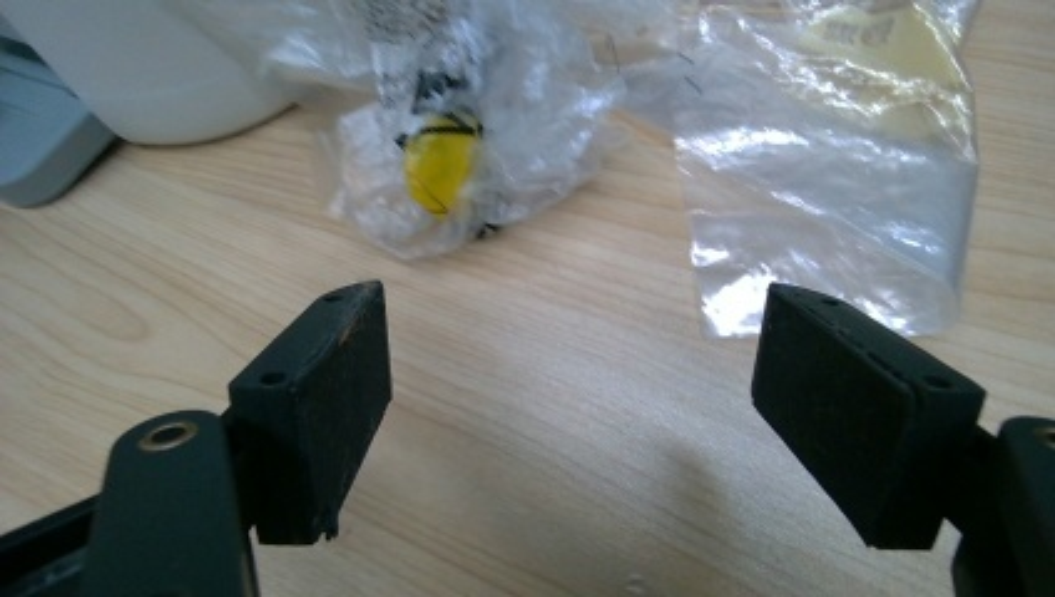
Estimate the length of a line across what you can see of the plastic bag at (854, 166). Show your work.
Real span ≈ 8.8 cm
Edge pixels: (681, 169), (977, 165)
Span in pixels = √((977 − 681)² + (169 − 165)²) = 296 px
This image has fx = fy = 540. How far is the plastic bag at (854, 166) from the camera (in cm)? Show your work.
Depth = focal length × real span ÷ span in pixels = 540 × 8.8 ÷ 296 = 16.1 cm
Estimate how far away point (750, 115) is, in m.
0.18
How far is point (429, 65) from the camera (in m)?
0.13
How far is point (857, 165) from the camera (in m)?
0.16
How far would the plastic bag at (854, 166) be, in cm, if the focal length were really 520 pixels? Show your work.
Depth = focal length × real span ÷ span in pixels = 520 × 8.8 ÷ 296 = 15.5 cm
